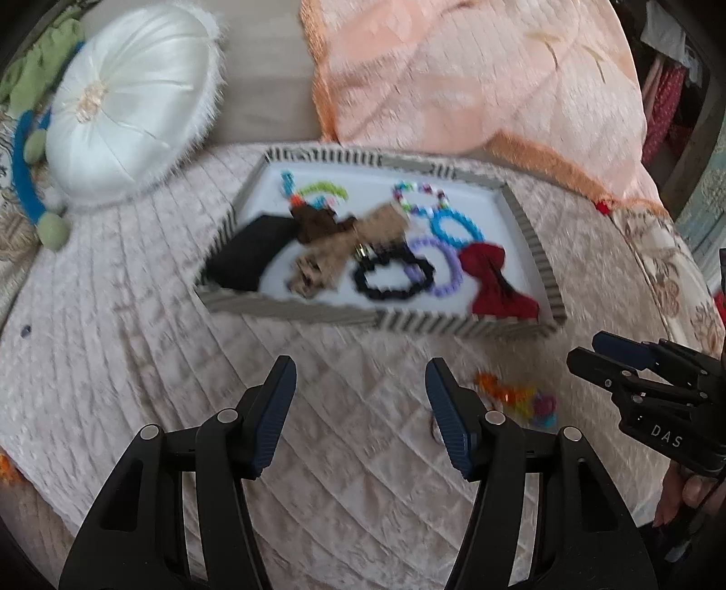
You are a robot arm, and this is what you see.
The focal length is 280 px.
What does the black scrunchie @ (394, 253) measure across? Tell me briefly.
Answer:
About 7.1 cm across.
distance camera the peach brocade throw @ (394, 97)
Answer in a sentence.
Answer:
It's 36.4 cm away.
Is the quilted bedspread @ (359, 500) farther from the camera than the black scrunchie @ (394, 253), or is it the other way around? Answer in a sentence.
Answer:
The black scrunchie is further away.
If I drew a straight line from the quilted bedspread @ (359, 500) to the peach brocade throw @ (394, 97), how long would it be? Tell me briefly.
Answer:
~50.7 cm
